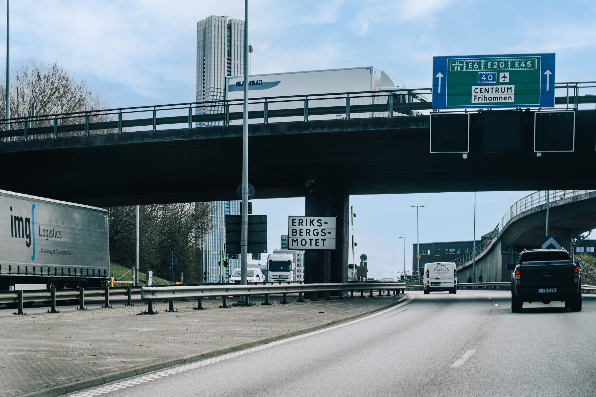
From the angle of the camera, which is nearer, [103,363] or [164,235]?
[103,363]

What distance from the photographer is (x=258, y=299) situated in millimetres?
28891

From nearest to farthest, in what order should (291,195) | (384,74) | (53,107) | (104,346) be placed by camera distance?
(104,346) < (384,74) < (291,195) < (53,107)

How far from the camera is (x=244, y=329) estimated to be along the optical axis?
1398 cm

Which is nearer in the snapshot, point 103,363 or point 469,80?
point 103,363

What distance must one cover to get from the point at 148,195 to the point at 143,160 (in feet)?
27.4

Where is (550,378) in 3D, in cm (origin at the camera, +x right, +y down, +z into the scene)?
(286, 203, 777)

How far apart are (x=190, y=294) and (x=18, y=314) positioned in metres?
4.55

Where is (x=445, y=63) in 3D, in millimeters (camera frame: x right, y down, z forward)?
(6050, -5540, 28062)

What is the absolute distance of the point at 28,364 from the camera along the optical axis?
857cm

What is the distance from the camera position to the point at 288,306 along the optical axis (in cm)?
2286

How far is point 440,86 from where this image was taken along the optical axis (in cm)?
2756

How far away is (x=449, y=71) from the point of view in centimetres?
2795

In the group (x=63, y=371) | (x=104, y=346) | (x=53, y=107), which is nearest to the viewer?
(x=63, y=371)

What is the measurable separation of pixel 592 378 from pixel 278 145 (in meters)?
21.3

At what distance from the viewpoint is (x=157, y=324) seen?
48.6ft

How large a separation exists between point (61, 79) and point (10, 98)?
149 inches

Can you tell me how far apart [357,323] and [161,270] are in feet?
191

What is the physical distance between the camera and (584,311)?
20.0 m

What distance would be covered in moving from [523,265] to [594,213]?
30852mm

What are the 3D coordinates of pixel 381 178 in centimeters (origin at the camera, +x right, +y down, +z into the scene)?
(404, -94, 3316)

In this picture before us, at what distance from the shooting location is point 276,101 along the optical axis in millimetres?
28453

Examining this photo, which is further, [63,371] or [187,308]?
[187,308]
